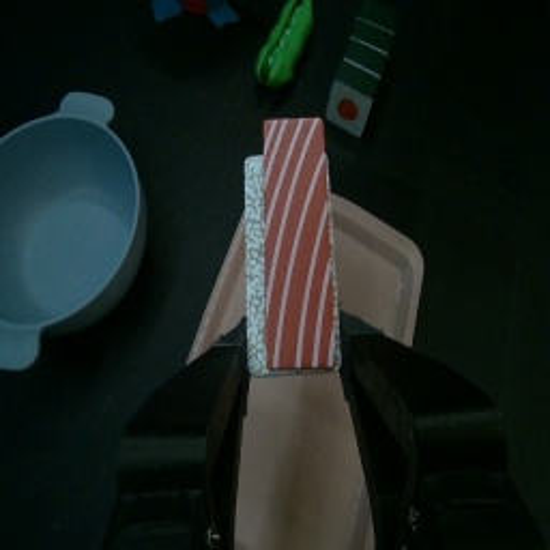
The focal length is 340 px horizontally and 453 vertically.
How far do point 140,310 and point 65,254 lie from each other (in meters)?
0.070

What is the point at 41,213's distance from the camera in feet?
0.873

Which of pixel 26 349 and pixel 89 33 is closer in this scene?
pixel 26 349

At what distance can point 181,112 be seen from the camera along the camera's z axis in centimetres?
31.3

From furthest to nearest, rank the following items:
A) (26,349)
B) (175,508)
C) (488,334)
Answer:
(488,334) > (26,349) > (175,508)

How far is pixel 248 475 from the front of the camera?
22.9cm

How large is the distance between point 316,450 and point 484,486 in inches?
7.03

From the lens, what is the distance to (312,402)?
245 millimetres

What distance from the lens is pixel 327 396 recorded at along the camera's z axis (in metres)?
0.247

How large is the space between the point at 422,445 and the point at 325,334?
46 millimetres

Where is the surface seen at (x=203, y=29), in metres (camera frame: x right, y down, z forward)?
(-0.069, -0.194, 0.345)

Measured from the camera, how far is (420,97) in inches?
13.21

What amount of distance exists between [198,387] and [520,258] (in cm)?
31.6

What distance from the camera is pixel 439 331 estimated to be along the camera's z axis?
267 mm

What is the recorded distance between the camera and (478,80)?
1.141ft

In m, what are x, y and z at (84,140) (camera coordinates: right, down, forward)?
(-0.141, -0.078, 0.253)

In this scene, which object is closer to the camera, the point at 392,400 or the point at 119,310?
the point at 392,400

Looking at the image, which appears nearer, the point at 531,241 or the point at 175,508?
the point at 175,508

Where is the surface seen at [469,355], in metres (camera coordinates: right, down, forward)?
(0.159, 0.046, 0.263)

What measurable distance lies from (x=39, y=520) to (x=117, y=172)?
0.186 meters

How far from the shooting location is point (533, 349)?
0.881 feet

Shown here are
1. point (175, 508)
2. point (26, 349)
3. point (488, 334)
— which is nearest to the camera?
point (175, 508)

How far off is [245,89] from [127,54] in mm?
121
